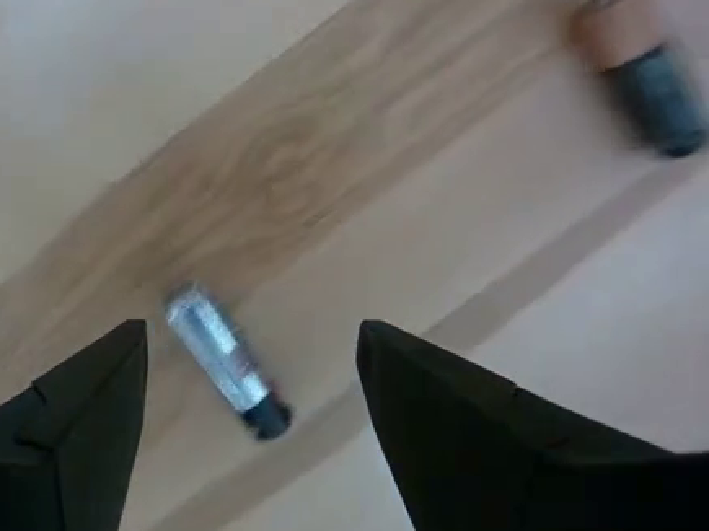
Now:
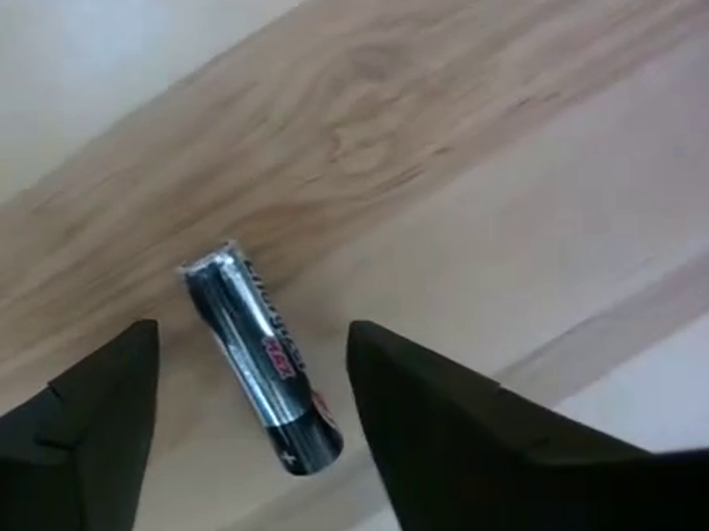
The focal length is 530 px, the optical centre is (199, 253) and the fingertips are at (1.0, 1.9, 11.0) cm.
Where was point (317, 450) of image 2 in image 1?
[274, 423]
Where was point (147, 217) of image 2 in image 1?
[129, 267]
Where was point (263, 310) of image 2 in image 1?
[224, 332]
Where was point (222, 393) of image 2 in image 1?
[200, 387]
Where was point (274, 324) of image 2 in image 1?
[234, 340]
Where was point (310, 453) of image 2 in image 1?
[270, 425]
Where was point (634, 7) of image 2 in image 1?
[482, 70]
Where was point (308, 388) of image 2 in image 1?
[263, 381]
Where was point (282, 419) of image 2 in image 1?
[247, 405]
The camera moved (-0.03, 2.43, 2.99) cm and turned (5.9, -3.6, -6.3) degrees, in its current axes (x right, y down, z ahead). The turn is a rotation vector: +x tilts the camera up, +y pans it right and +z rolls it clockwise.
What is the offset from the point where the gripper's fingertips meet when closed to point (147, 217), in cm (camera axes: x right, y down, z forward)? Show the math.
Match in image 1: (129, 267)
Lens distortion: small
Corrected for the turn = (129, 267) rotated by (-5.9, 3.6, 6.3) degrees = (158, 316)
Parallax in y = 316 - 217 = 99 px
Pixels from centre = 316 - 253 = 63 px
Depth = (focal length * move down - pixels from centre * move ahead) / parallax = (530 * 2.43 - 63 * 2.99) / 99 = (1287.9 - 188.37) / 99 = 1099.53 / 99 = 11.1 cm
Right of the camera = (x - centre x) * depth / focal length = (147 - 199) * 11.1 / 530 = -1.1 cm
Down from the camera = (y - centre y) * depth / focal length = (217 - 253) * 11.1 / 530 = -0.8 cm
From the fingertips = (right, down, depth) - fingertips = (-1.1, -0.8, 11.1) - (1.0, 1.9, 11.0) = (-2.1, -2.7, 0.1) cm
Between the fingers? no
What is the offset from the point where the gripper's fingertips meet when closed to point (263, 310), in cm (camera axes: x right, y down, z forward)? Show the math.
Match in image 1: (224, 332)
Lens distortion: small
Corrected for the turn = (224, 332) rotated by (-5.9, 3.6, 6.3) degrees = (246, 393)
Parallax in y = 393 - 310 = 83 px
Pixels from centre = 393 - 253 = 140 px
Depth = (focal length * move down - pixels from centre * move ahead) / parallax = (530 * 2.43 - 140 * 2.99) / 83 = (1287.9 - 418.6) / 83 = 869.3 / 83 = 10.5 cm
Right of the camera = (x - centre x) * depth / focal length = (263 - 199) * 10.5 / 530 = 1.3 cm
Down from the camera = (y - centre y) * depth / focal length = (310 - 253) * 10.5 / 530 = 1.1 cm
From the fingertips = (right, down, depth) - fingertips = (1.3, 1.1, 10.5) - (1.0, 1.9, 11.0) = (0.3, -0.8, -0.5) cm
Between the fingers? yes
